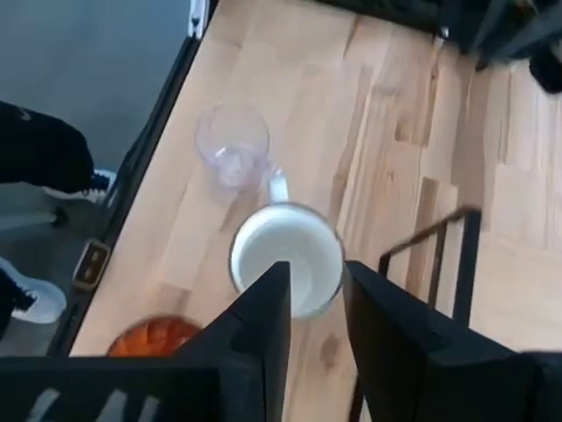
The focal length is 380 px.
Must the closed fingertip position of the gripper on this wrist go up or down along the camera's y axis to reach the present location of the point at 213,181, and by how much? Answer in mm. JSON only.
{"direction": "up", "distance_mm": 54}

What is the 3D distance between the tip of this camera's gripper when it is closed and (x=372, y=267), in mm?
330

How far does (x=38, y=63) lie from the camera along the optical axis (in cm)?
143.6

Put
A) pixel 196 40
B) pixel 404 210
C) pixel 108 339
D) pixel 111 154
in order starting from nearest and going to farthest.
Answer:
pixel 108 339
pixel 404 210
pixel 196 40
pixel 111 154

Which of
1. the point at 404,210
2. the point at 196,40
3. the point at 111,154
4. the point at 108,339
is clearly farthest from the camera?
the point at 111,154

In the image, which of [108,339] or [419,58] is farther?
[419,58]

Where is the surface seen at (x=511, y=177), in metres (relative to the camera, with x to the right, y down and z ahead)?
(0.285, -0.041, 0.463)

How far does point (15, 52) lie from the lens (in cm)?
144.8

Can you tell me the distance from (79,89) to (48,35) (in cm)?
28.8

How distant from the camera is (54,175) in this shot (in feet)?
2.94

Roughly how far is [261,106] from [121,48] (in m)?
1.26

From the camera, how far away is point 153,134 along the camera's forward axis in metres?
0.46

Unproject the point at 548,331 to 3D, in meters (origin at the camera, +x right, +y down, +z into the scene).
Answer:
(0.190, 0.085, 0.265)

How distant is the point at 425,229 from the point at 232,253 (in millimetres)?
246

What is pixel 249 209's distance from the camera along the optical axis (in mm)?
436

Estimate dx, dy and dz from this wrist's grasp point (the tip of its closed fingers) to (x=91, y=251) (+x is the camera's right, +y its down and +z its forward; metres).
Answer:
(-0.194, 0.020, 0.257)

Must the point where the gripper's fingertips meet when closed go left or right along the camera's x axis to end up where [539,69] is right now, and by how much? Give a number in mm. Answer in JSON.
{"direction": "right", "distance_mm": 221}

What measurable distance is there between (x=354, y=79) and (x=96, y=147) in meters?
1.13

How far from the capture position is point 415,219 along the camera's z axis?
1.443 ft

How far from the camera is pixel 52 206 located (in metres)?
1.26

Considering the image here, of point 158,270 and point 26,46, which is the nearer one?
point 158,270

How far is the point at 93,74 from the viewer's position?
1430mm

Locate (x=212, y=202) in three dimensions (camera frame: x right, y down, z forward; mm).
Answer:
(-78, -10, 436)

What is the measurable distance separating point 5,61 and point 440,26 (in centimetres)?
160.0

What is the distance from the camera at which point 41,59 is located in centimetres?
144.1

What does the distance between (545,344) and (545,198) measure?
0.26 meters
